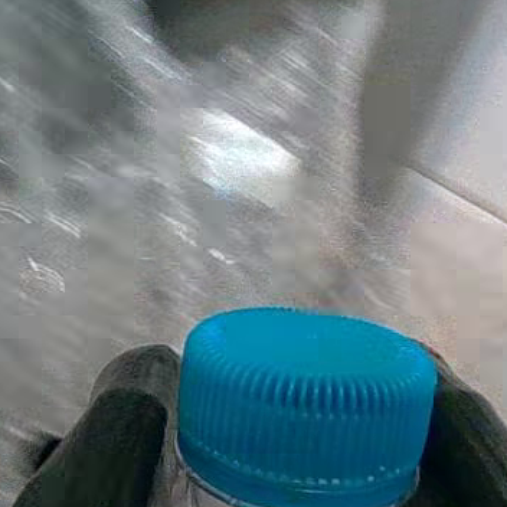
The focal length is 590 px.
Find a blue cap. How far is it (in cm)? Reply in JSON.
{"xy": [304, 406], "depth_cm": 6.1}
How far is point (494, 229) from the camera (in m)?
0.53
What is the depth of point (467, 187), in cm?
53.1
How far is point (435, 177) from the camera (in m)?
0.55
